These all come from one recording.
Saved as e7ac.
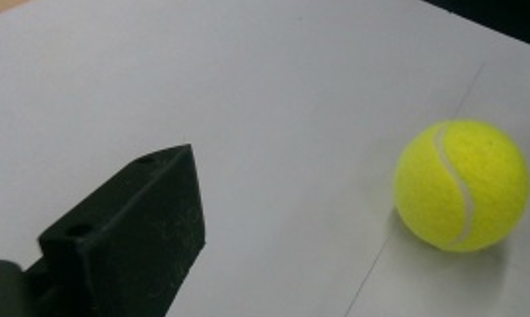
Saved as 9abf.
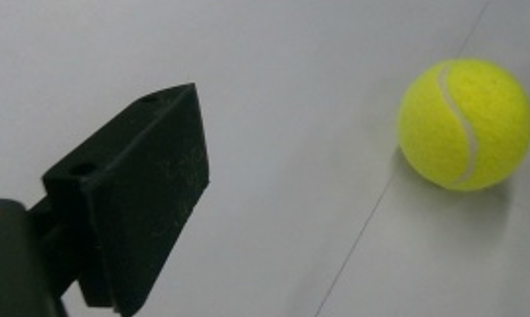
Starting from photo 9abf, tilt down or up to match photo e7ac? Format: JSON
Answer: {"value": "up"}
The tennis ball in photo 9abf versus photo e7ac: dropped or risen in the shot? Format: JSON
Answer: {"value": "risen"}
